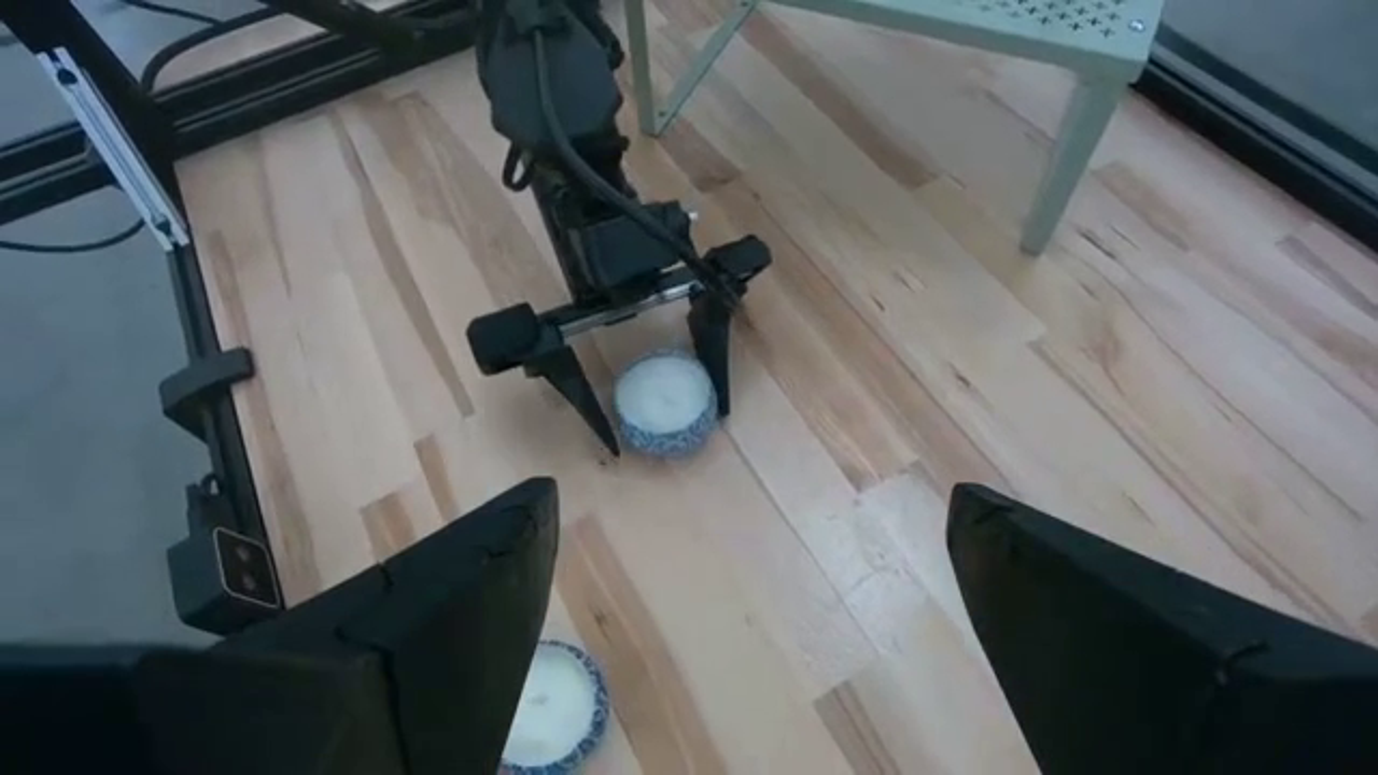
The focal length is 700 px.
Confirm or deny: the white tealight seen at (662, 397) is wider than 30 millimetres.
yes

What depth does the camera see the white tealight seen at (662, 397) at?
0.413 metres

